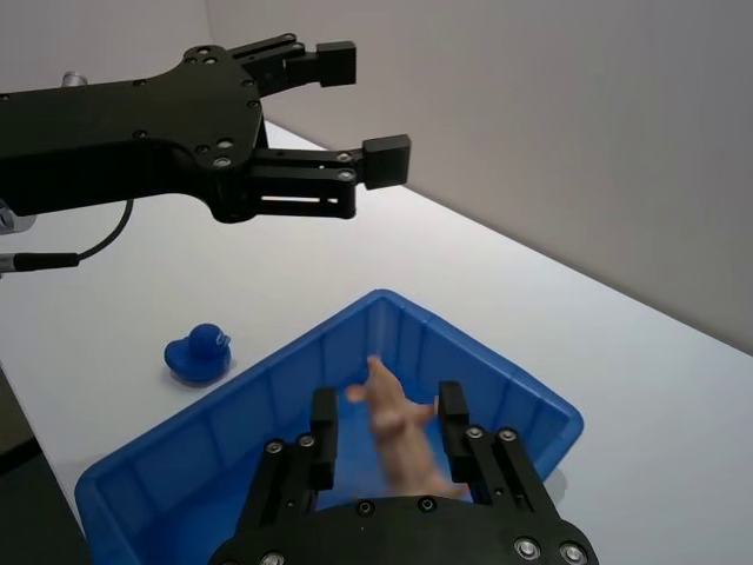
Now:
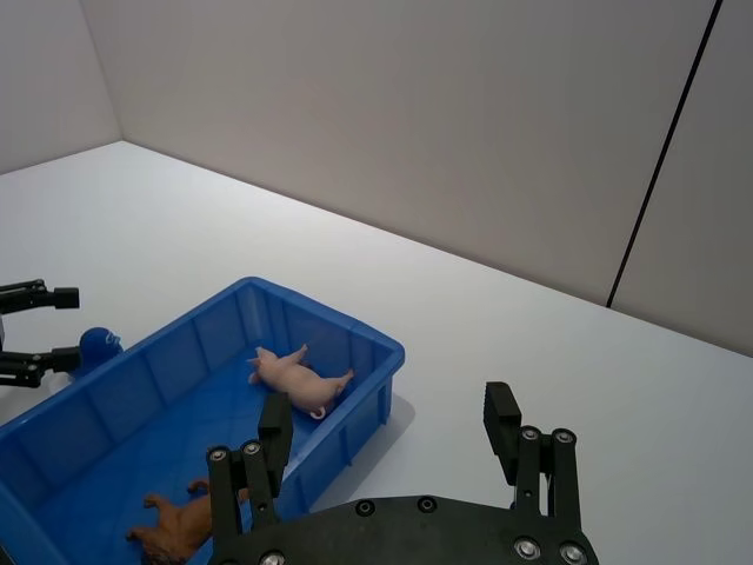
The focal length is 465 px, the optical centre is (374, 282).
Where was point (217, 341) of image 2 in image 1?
[338, 360]
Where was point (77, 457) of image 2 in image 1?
[186, 482]
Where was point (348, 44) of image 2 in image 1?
[512, 18]
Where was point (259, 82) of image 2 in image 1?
[388, 52]
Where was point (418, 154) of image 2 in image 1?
[573, 159]
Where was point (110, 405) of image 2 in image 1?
[226, 428]
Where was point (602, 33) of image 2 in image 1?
out of view
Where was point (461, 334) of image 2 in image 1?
[611, 385]
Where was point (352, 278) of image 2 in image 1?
[476, 292]
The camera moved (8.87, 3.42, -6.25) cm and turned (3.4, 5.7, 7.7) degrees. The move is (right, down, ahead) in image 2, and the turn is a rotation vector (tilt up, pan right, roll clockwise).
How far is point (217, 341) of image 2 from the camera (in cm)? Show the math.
Match in image 1: (338, 360)
Lens distortion: small
Without the rotation = (338, 360) rotated by (-3.4, -5.7, -7.7) degrees = (303, 397)
Disparity in x = 303 − 217 = 86 px
Pixels from centre = 303 − 374 = -71 px
Depth = (focal length × move right − pixels from centre × move ahead) / disparity = (465 × 8.87 − (-71) × (-6.25)) / 86 = (4124.55 − 443.75) / 86 = 3680.8 / 86 = 42.8 cm
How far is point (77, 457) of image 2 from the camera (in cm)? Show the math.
Match in image 1: (186, 482)
Lens distortion: small
Without the rotation = (186, 482) rotated by (-3.4, -5.7, -7.7) degrees = (156, 554)
Disparity in y = 554 − 457 = 97 px
Pixels from centre = 554 − 282 = 272 px
Depth = (focal length × move down − pixels from centre × move ahead) / disparity = (465 × 3.42 − 272 × (-6.25)) / 97 = (1590.3 − (-1700)) / 97 = 3290.3 / 97 = 33.9 cm
